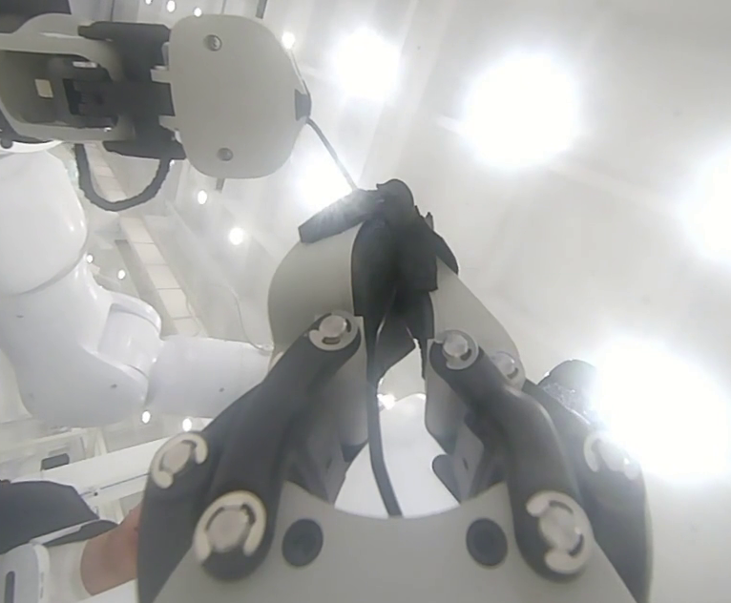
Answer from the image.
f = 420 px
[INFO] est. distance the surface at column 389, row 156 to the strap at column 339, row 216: 17.9 feet
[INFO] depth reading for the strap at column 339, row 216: 0.4 feet
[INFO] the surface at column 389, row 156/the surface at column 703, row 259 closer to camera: The surface at column 703, row 259
